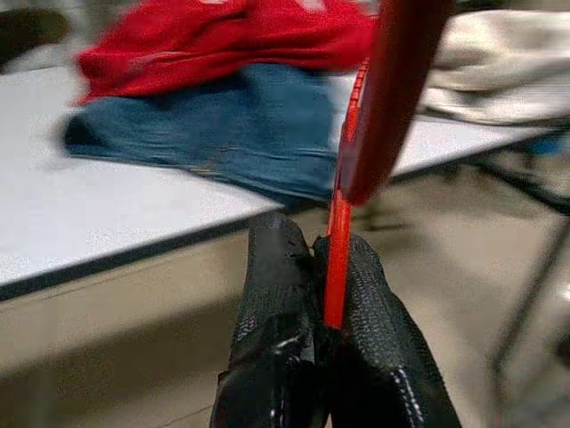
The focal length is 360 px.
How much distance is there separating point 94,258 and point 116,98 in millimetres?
215

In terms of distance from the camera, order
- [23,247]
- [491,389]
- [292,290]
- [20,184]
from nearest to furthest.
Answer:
[292,290] < [23,247] < [20,184] < [491,389]

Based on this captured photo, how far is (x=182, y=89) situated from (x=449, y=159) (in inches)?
11.23

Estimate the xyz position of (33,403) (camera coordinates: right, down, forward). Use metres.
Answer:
(-0.600, 0.461, 0.865)

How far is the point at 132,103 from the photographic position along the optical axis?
39.9 centimetres

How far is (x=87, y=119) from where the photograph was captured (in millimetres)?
376

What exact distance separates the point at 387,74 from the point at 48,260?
11.09 inches

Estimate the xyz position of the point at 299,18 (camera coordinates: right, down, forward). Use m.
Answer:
(0.016, -0.211, 0.400)

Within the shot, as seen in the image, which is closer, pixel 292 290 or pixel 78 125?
pixel 292 290

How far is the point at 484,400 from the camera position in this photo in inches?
32.32

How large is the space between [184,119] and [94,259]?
0.182 meters

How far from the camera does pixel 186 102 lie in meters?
0.389

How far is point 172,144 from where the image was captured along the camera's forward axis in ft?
1.192

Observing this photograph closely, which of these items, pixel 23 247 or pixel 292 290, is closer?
pixel 292 290

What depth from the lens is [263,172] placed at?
0.995ft

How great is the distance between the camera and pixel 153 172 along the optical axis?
347 mm

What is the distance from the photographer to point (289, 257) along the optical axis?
7.2 centimetres

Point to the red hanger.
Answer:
[378,107]
